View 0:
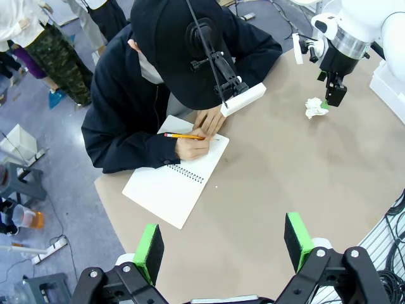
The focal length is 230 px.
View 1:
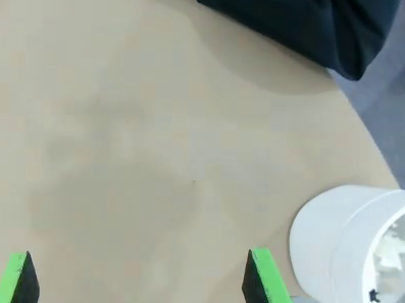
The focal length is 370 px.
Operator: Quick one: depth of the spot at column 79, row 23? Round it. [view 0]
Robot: about 269 cm
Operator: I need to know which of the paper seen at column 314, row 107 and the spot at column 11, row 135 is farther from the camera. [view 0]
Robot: the spot at column 11, row 135
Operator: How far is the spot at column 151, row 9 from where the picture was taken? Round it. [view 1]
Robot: about 36 cm
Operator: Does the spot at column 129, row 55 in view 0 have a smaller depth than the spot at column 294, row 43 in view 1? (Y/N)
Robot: N
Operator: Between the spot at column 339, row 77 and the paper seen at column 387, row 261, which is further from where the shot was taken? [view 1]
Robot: the spot at column 339, row 77
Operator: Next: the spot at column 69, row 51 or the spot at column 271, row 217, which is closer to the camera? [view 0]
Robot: the spot at column 271, row 217
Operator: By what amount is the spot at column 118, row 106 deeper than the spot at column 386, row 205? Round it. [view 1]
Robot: about 5 cm
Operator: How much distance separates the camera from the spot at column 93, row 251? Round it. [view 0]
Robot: about 149 cm
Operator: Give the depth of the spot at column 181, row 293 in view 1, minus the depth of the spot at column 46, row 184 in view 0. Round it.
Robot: -142 cm
